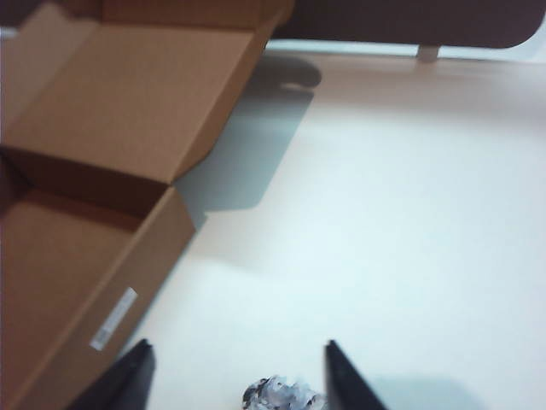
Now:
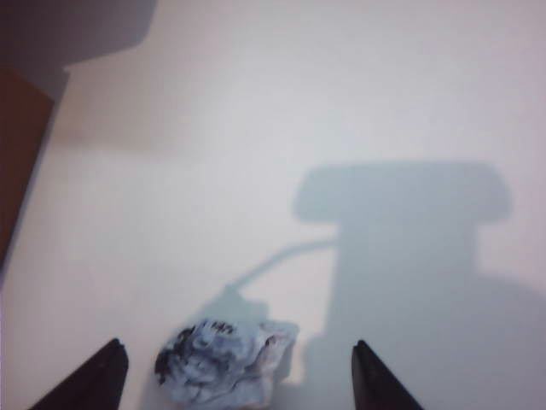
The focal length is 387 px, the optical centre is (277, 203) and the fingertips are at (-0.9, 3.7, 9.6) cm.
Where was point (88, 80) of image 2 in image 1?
[220, 223]
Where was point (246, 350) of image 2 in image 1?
[301, 396]
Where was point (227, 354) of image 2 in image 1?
[289, 396]
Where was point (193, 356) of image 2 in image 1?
[265, 397]
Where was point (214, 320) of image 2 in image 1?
[278, 380]
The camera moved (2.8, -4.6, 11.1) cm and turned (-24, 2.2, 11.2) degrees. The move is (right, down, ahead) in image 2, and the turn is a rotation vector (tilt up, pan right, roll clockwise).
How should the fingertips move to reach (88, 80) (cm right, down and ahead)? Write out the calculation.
Same point in image 1: (220, 223)
Lens distortion: small
With the camera's turn undone = (220, 223) rotated by (24, -2.2, -11.2) degrees = (189, 68)
Disparity in x = 189 − 88 = 101 px
Pixels from centre = 189 − 277 = -88 px
Depth = (focal length × move right − pixels from centre × move ahead) / disparity = (387 × 2.8 − (-88) × 11.1) / 101 = (1083.6 − (-976.8)) / 101 = 2060.4 / 101 = 20.4 cm
Right of the camera = (x − centre x) × depth / focal length = (88 − 277) × 20.4 / 387 = -10.0 cm
Down from the camera = (y − centre y) × depth / focal length = (80 − 203) × 20.4 / 387 = -6.5 cm
Offset = (right, down, depth) − fingertips = (-10.0, -6.5, 20.4) − (-0.9, 3.7, 9.6) = (-9.1, -10.2, 10.8) cm
Between the fingers? no
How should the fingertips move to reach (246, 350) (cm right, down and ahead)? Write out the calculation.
Same point in image 1: (301, 396)
Lens distortion: small
With the camera's turn undone = (301, 396) rotated by (24, -2.2, -11.2) degrees = (303, 215)
Disparity in y = 215 − 350 = -135 px
Pixels from centre = 215 − 203 = 12 px
Depth = (focal length × move down − pixels from centre × move ahead) / disparity = (387 × (-4.6) − 12 × 11.1) / (-135) = (-1780.2 − 133.2) / (-135) = -1913.4 / (-135) = 14.2 cm
Right of the camera = (x − centre x) × depth / focal length = (246 − 277) × 14.2 / 387 = -1.1 cm
Down from the camera = (y − centre y) × depth / focal length = (350 − 203) × 14.2 / 387 = 5.4 cm
Offset = (right, down, depth) − fingertips = (-1.1, 5.4, 14.2) − (-0.9, 3.7, 9.6) = (-0.2, 1.7, 4.6) cm
Between the fingers? no
